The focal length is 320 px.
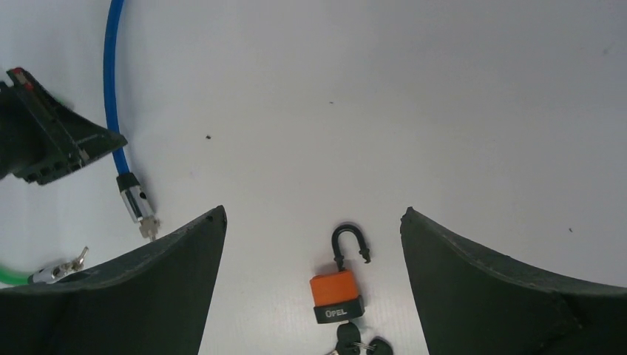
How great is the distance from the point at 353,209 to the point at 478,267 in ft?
0.744

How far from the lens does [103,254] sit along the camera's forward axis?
42.1 cm

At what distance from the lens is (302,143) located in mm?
325

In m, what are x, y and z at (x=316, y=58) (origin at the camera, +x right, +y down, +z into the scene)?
(0.000, -0.120, 0.319)

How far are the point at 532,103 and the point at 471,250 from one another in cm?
22.4

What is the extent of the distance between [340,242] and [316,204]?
4.4 centimetres

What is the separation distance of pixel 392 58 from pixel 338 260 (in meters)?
0.197

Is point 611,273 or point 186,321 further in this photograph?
point 611,273

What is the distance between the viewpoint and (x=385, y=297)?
29.8 centimetres

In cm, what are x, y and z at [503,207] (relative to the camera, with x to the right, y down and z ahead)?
(15.7, 2.5, 26.5)

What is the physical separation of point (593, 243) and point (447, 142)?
134mm

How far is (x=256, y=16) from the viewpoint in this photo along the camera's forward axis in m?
0.342

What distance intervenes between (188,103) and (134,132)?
8.9cm

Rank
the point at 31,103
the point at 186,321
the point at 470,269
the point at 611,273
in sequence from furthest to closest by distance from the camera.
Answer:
the point at 31,103 → the point at 611,273 → the point at 186,321 → the point at 470,269

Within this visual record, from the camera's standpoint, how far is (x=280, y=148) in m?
0.333

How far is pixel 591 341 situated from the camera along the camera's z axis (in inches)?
2.03

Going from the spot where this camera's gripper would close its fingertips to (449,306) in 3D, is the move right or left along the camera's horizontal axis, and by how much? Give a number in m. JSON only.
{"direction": "right", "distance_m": 0.042}

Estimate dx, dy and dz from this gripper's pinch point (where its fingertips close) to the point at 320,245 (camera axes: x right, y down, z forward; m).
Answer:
(0.006, 0.051, 0.170)

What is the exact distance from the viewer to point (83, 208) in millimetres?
433

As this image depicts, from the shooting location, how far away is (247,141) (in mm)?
346

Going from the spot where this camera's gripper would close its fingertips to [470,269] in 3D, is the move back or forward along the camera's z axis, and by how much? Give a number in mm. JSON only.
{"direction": "back", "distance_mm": 66}

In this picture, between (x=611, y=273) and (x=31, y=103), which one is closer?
(x=611, y=273)

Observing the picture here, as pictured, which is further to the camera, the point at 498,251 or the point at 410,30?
the point at 410,30

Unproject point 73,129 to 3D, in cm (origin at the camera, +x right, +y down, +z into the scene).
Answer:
(-25.4, -5.0, 33.1)

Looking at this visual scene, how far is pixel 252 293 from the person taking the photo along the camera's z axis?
1.136ft

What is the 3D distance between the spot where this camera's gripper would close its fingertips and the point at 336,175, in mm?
166

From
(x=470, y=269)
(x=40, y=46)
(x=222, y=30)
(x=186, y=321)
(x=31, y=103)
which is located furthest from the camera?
(x=40, y=46)
